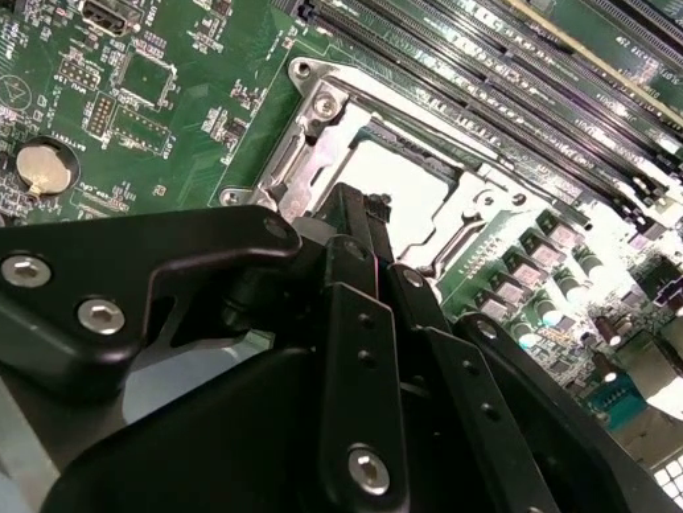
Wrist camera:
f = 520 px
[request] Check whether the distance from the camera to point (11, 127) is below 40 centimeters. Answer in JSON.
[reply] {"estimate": true}
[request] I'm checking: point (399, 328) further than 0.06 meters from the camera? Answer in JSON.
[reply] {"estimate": true}
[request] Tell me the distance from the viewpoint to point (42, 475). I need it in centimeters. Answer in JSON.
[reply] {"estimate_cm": 6.2}
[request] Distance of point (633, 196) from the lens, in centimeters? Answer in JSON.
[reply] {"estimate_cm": 19.4}
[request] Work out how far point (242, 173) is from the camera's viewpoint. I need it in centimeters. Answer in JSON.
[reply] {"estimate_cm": 19.5}
